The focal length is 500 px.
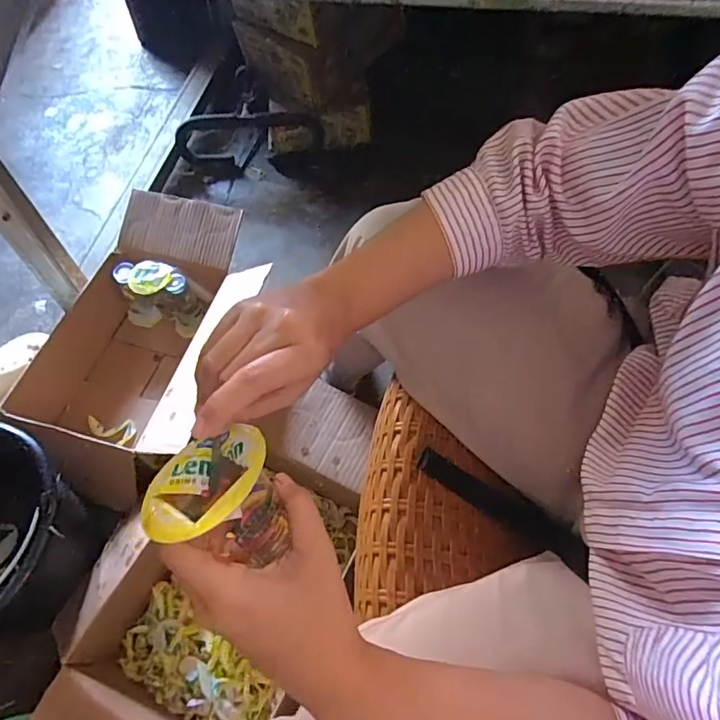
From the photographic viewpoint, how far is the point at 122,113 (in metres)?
1.244

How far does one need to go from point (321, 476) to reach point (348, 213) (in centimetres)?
62.5

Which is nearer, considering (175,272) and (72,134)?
(175,272)

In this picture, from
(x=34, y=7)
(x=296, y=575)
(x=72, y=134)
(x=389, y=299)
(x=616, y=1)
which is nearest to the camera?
(x=296, y=575)

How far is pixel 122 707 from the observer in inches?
21.89

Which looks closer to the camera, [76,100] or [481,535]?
[481,535]

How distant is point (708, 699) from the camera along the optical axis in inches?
8.53

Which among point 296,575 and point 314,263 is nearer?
point 296,575

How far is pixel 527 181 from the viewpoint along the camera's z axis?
32.7 cm

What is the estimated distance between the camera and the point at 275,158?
1.125m

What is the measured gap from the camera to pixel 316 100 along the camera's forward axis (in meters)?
1.120

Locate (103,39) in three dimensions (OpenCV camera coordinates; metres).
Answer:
(-0.747, -0.934, 1.388)

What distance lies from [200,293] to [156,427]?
11.65 inches

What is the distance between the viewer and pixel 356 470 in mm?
672

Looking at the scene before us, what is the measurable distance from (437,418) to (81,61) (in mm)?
1539

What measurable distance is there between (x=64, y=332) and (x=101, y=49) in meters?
1.002

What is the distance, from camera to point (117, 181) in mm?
1128

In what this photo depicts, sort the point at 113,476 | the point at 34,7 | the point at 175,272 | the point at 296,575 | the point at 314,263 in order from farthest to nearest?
the point at 314,263 → the point at 175,272 → the point at 113,476 → the point at 34,7 → the point at 296,575

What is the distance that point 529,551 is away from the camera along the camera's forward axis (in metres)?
0.454

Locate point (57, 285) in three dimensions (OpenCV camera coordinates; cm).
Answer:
(-54.3, -13.4, 87.1)

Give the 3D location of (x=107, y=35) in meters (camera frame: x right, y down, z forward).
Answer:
(-0.736, -0.945, 1.390)

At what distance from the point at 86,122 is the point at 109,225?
1.473 ft
